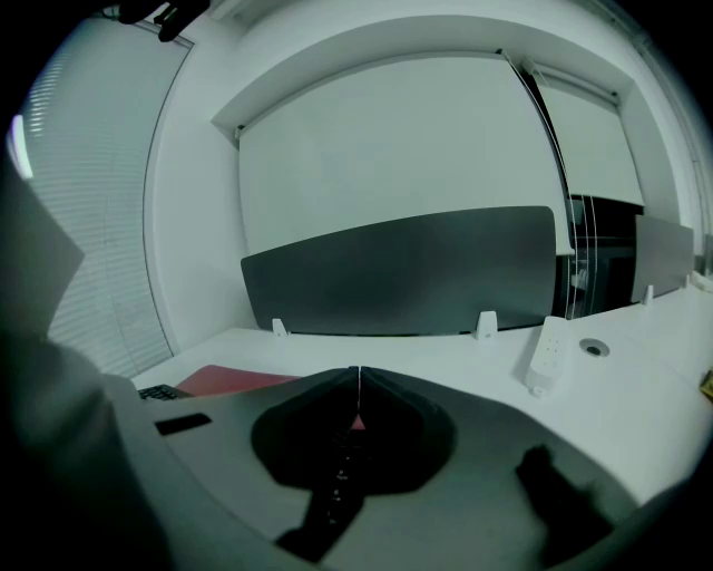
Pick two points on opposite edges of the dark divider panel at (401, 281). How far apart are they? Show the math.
Actual span ≈ 23.6 cm
Edge pixels: (395, 219), (407, 335)
Apparent span = √((407 − 395)² + (335 − 219)²) = 117 px
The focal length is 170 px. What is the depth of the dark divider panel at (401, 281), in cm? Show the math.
Depth = focal length × actual span / apparent span = 170 × 23.6 / 117 = 34.3 cm
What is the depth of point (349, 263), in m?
0.345
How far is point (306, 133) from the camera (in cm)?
48.4
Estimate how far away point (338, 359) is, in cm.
32.2
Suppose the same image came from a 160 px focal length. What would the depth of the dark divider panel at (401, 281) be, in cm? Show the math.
Depth = focal length × actual span / apparent span = 160 × 23.6 / 117 = 32.3 cm
